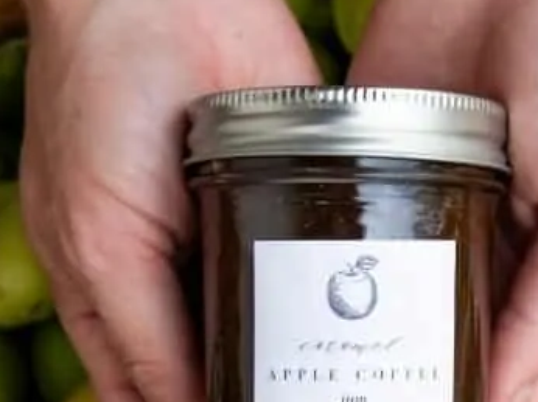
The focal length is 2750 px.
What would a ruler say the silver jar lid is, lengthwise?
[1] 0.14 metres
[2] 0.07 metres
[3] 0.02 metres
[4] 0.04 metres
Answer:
[2]
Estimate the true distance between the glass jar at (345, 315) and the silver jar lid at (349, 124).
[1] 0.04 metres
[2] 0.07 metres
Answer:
[1]
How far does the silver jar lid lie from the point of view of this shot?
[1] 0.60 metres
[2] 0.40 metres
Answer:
[1]
